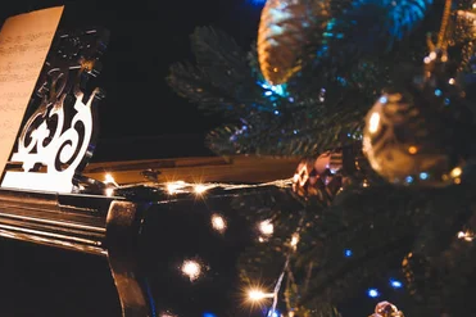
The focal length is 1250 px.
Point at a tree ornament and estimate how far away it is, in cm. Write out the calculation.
Location: (418, 130)
Endpoints: (399, 182), (445, 54)
Apparent size = √((445 - 399)² + (182 - 54)²) = 136 px
Real size ≈ 10.7 cm
Distance = focal length × real size / apparent size = 1250 × 10.7 / 136 = 98.3 cm
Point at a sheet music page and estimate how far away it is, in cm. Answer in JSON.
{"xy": [3, 98], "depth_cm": 187.9}
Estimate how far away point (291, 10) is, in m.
1.04
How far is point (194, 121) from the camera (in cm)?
207.2
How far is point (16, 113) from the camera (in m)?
1.83
